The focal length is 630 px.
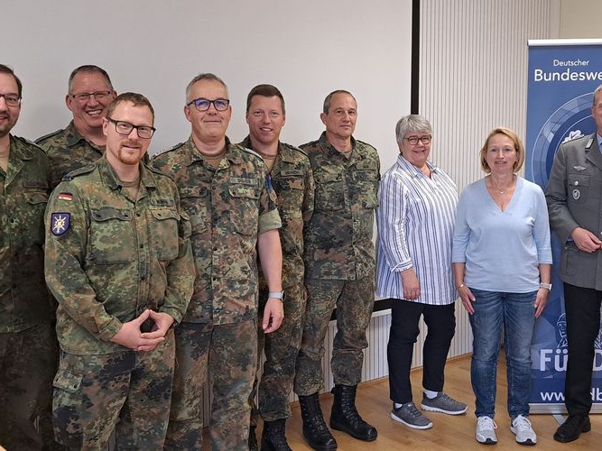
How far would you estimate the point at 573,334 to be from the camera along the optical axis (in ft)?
11.2

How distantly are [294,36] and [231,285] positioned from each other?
71.7 inches

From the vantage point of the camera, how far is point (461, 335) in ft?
16.5

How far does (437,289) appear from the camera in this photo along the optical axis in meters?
3.44

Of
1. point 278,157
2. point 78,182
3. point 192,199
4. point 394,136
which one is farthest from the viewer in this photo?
point 394,136

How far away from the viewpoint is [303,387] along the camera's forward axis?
10.7 ft

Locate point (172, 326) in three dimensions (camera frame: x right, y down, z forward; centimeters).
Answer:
(-48, 38, 235)

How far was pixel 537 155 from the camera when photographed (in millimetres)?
3707

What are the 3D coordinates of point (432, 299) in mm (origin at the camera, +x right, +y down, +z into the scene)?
(719, 402, 3447)

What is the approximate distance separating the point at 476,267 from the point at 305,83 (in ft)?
4.91

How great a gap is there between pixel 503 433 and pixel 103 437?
2288 mm

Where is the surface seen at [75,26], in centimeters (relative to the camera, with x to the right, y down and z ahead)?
(-107, -94, 294)

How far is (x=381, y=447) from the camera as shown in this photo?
3352 mm

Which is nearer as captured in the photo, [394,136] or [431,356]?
[431,356]

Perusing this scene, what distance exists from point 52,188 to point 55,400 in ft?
2.93

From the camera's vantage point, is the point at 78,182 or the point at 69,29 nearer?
the point at 78,182

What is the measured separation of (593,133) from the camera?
343 cm

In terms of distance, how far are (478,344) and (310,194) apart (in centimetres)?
124

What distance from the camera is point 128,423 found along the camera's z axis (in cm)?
233

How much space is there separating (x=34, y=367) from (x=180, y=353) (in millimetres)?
567

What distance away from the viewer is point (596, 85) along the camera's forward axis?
3673 mm

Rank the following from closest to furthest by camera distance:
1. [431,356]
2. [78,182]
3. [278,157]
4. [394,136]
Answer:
1. [78,182]
2. [278,157]
3. [431,356]
4. [394,136]

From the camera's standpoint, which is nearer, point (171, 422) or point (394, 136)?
point (171, 422)
